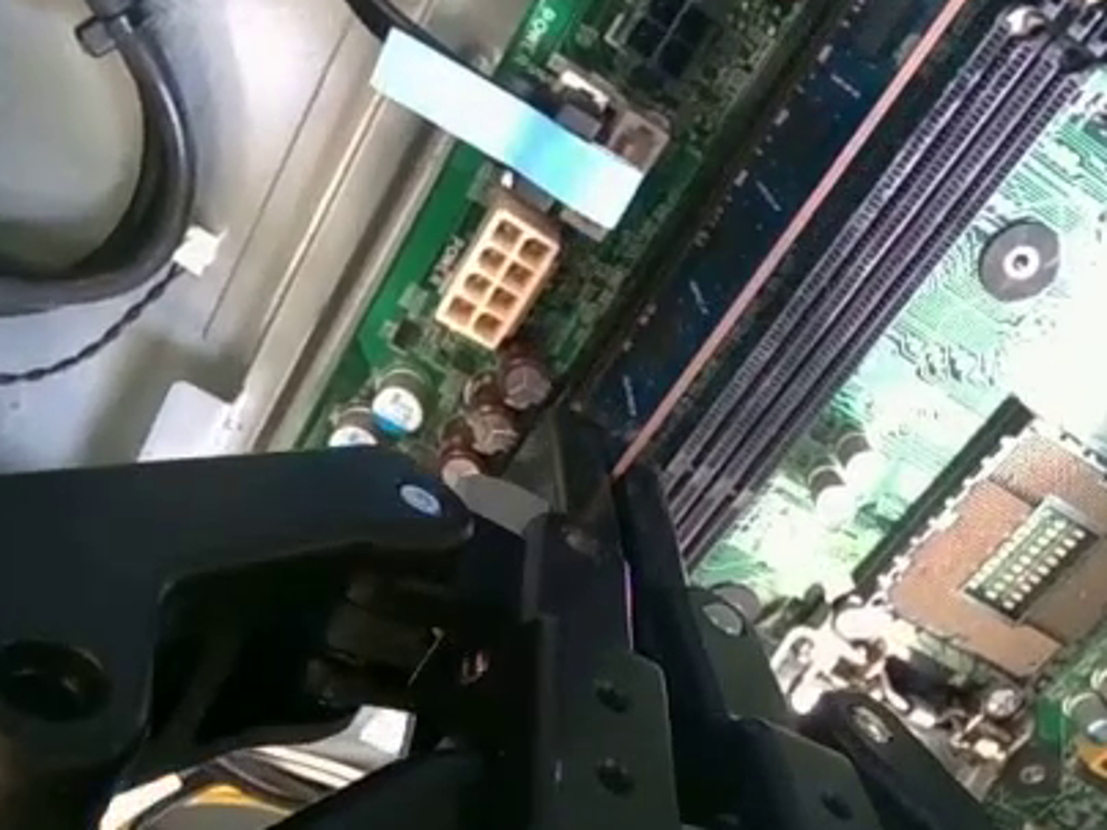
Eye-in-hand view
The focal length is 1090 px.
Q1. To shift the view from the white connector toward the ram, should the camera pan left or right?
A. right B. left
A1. A

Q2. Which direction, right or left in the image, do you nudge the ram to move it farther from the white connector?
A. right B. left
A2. A

